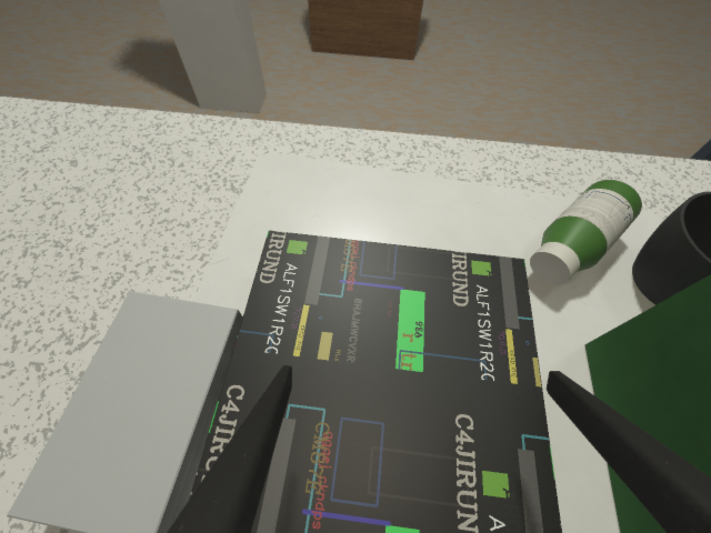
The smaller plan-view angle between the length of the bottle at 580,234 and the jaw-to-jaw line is 43 degrees.
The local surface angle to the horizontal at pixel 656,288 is 76 degrees.
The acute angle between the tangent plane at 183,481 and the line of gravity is 0 degrees.
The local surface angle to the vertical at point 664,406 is 0 degrees.
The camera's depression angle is 60 degrees.
